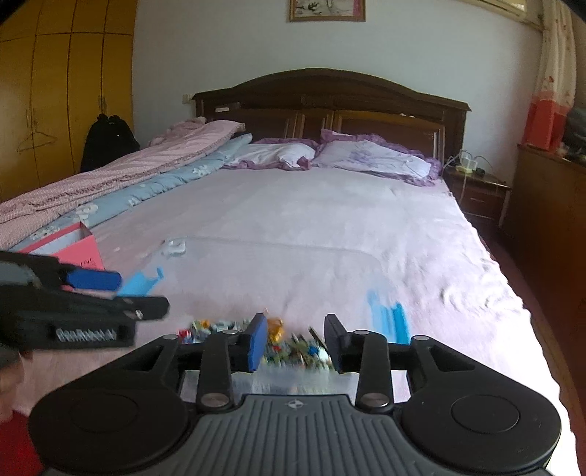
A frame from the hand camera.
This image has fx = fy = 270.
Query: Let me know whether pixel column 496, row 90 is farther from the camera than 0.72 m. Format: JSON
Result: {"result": true}
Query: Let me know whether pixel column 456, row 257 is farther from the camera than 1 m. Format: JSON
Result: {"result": false}
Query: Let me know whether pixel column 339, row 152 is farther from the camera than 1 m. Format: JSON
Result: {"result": true}
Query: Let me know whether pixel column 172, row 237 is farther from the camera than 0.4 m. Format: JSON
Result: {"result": true}
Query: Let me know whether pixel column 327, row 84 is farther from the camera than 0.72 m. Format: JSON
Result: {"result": true}
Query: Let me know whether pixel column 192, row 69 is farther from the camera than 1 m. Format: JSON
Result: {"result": true}
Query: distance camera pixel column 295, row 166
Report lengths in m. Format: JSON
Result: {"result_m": 1.4}
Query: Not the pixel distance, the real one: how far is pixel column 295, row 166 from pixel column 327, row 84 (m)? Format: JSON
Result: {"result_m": 0.8}
